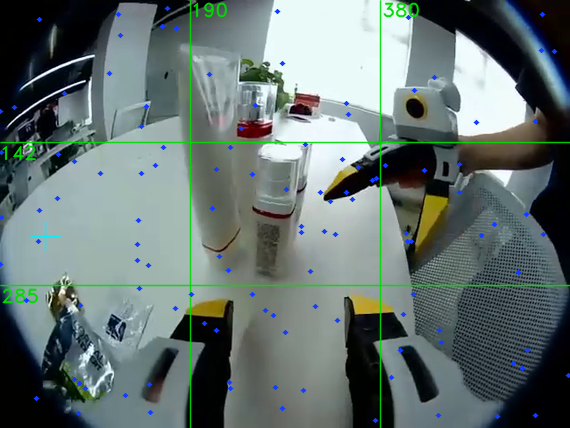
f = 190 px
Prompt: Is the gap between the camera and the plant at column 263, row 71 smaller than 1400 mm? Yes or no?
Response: Yes

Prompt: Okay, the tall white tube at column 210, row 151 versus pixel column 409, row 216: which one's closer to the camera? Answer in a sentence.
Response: Of the tall white tube at column 210, row 151 and pixel column 409, row 216, the one in front from the camera's view is the tall white tube at column 210, row 151.

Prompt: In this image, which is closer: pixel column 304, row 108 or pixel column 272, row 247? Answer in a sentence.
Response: Weighing pixel column 304, row 108 against pixel column 272, row 247 for camera distance, the nearer is pixel column 272, row 247.

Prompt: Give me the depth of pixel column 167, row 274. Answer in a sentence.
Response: Relative to the camera, pixel column 167, row 274 sits at a depth of 159 mm.

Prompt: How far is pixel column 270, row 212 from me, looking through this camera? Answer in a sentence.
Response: The camera is separated from pixel column 270, row 212 by 127 mm.

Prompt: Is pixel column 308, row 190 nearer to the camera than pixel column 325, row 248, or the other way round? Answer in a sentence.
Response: Of the two, pixel column 325, row 248 and pixel column 308, row 190, the one nearest the camera is pixel column 325, row 248.

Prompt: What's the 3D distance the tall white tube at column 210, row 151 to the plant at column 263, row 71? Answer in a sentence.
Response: The 3D distance between the tall white tube at column 210, row 151 and the plant at column 263, row 71 comes to 918 mm.

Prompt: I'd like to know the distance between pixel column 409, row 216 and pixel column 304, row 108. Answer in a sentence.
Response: The distance of pixel column 409, row 216 from pixel column 304, row 108 is about 1561 mm.

